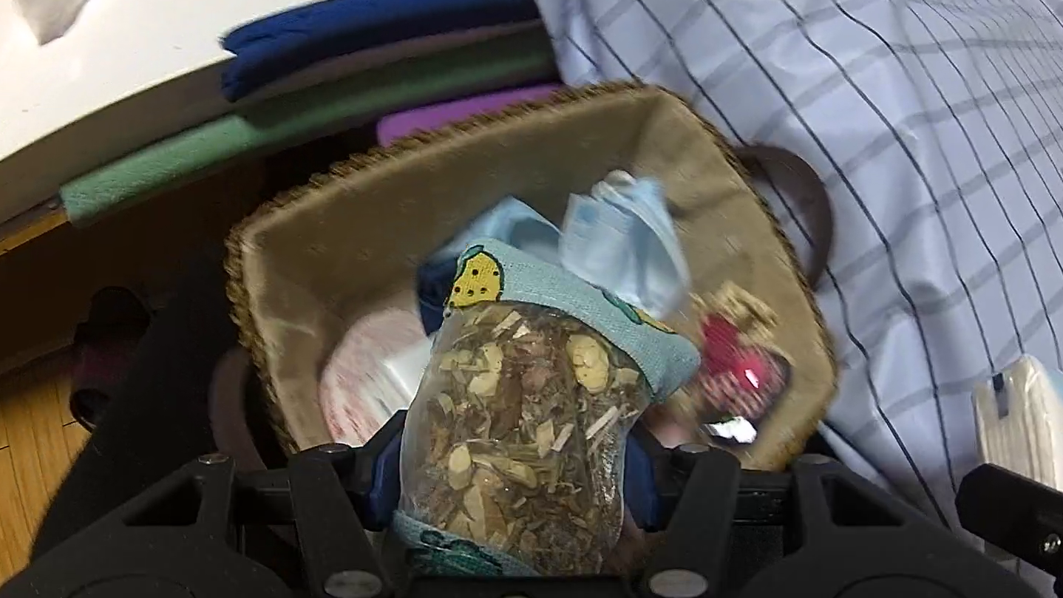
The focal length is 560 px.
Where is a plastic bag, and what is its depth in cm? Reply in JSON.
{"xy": [527, 404], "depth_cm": 12.3}
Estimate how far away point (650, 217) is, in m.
0.252
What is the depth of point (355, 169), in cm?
21.7
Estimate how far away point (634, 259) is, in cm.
24.6
